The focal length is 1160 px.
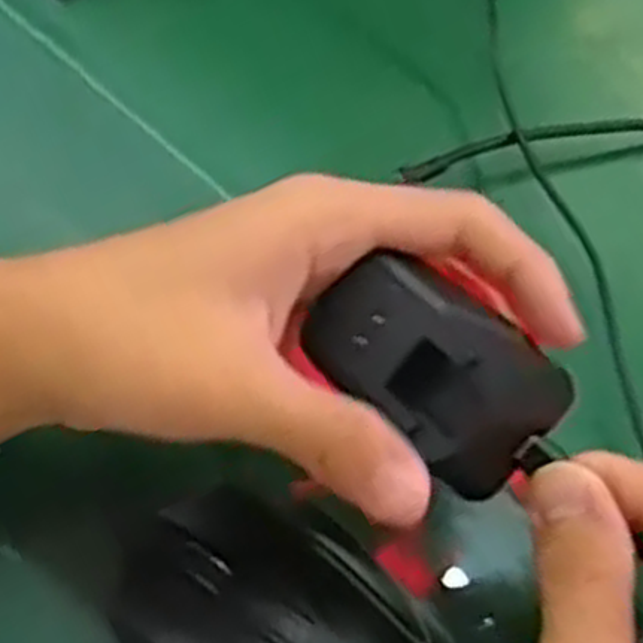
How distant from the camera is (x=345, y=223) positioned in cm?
30.1

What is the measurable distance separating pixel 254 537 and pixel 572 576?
0.098m

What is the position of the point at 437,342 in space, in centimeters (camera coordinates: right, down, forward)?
(2.8, 0.5, 28.8)

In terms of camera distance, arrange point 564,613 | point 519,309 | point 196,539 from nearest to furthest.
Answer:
point 564,613, point 519,309, point 196,539

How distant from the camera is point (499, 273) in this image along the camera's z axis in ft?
1.020

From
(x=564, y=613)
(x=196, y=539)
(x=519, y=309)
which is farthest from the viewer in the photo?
(x=196, y=539)

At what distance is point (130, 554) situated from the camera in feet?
1.139

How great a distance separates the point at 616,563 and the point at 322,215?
11.1 centimetres

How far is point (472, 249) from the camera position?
30.9 cm

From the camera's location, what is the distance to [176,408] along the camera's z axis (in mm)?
290

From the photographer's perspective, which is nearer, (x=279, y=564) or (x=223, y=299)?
(x=223, y=299)

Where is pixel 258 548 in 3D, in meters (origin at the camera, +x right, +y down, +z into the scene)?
(-0.018, 0.066, 0.337)

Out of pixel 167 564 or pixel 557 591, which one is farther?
pixel 167 564

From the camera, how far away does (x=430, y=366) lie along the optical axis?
11.36 inches

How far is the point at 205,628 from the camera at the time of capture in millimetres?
324

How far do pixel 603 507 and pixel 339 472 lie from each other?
0.065 metres

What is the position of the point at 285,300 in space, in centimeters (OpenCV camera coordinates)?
(-0.9, -0.5, 29.6)

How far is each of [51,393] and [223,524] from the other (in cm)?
7.1

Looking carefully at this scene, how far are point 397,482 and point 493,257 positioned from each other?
0.227ft

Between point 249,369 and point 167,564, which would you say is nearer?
point 249,369

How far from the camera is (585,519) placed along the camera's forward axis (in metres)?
0.287

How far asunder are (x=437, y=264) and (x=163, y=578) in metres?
0.123

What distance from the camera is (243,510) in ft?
1.136
